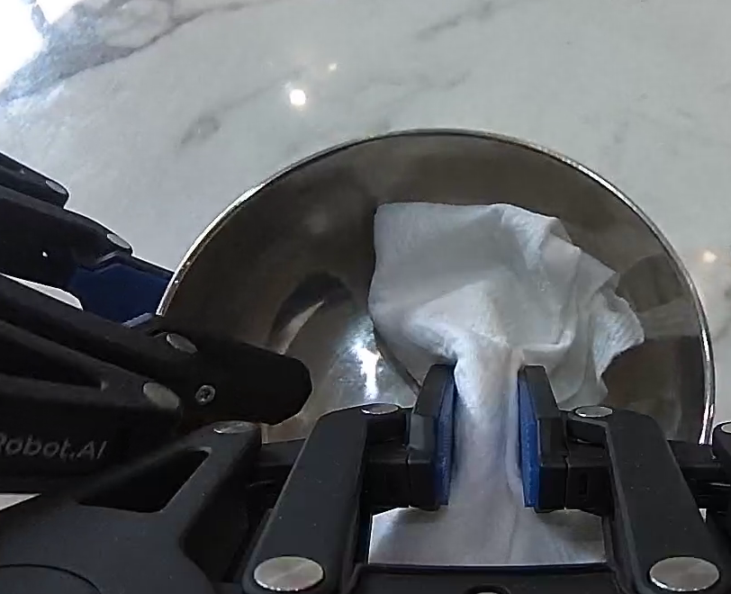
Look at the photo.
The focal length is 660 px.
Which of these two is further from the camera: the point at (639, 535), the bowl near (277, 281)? bowl near (277, 281)
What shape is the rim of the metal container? The rim of the metal container is round.
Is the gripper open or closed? Closed on a white cloth
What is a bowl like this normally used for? It is normally used for mixing or holding food.
